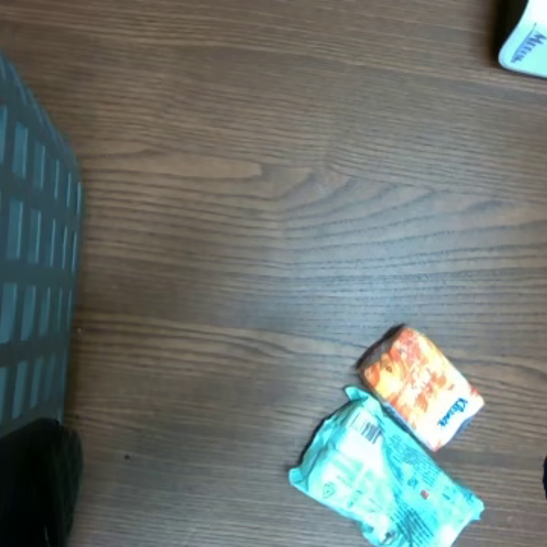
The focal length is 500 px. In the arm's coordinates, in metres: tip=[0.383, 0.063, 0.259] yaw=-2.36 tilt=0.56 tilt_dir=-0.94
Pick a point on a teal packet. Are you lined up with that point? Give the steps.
Teal packet: pixel (369, 473)
Going straight down, the gripper lands at: (270, 356)
Gap right in the picture: about 0.069 m
Gap up in the picture: about -0.077 m
Picture right, in the arm's axes = (cos(yaw), sin(yaw)) = (cos(-2.36), sin(-2.36)) = (-0.710, -0.704)
Picture up, in the arm's axes = (-sin(yaw), cos(yaw)) = (0.704, -0.710)
Move = gap right * picture right + gap up * picture up = 0.069 * (-0.710, -0.704) + (-0.077) * (0.704, -0.710) = (-0.103, 0.006) m
New position = tip + move = (0.383, 0.063) + (-0.103, 0.006) = (0.280, 0.069) m
Distance to move = sqrt((-0.103)^2 + 0.006^2) = 0.103 m
Lined up (within 0.02 m)? 0.103 >= 0.02, so no
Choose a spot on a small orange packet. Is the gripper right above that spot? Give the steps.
Small orange packet: pixel (420, 386)
Going straight down, the gripper lands at: (270, 356)
Gap right in the picture: about 0.102 m
Gap up in the picture: about -0.018 m
Picture right, in the arm's axes = (cos(yaw), sin(yaw)) = (cos(-2.36), sin(-2.36)) = (-0.710, -0.704)
Picture up, in the arm's axes = (-sin(yaw), cos(yaw)) = (0.704, -0.710)
Move = gap right * picture right + gap up * picture up = 0.102 * (-0.710, -0.704) + (-0.018) * (0.704, -0.710) = (-0.085, -0.059) m
New position = tip + move = (0.383, 0.063) + (-0.085, -0.059) = (0.298, 0.004) m
Distance to move = sqrt((-0.085)^2 + (-0.059)^2) = 0.103 m
Lined up (within 0.02 m)? 0.103 >= 0.02, so no
